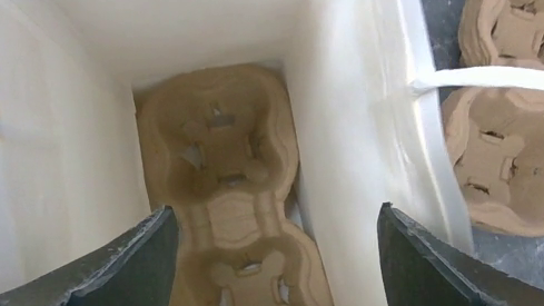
- Is the brown cup carrier at x=224, y=151 positioned less than 0.31 meters from the arm's fingertips?
- Yes
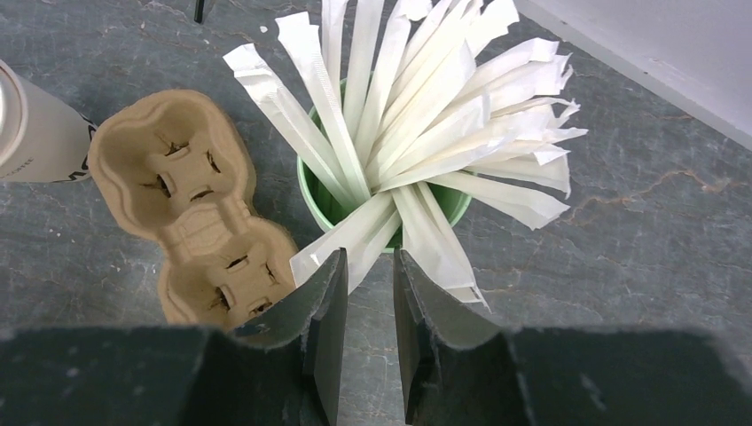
- Is the green cup at x=311, y=191 positioned less than 0.21 meters from the arm's fingertips?
- Yes
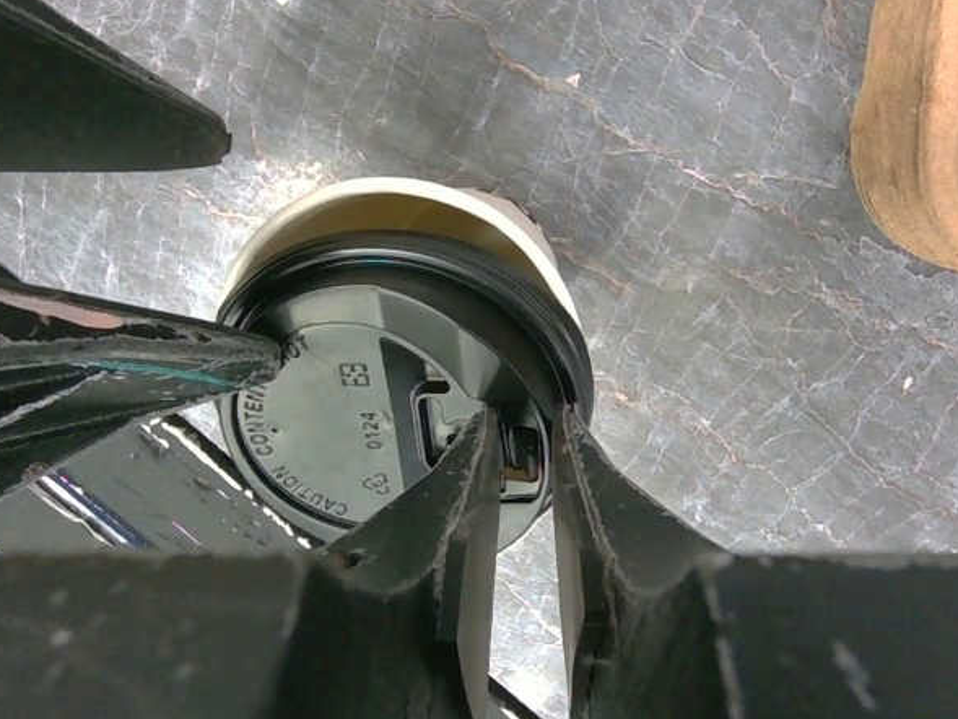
- Is the black lid at x=370, y=412 positioned less than 0.026 meters from the arm's fingertips?
- No
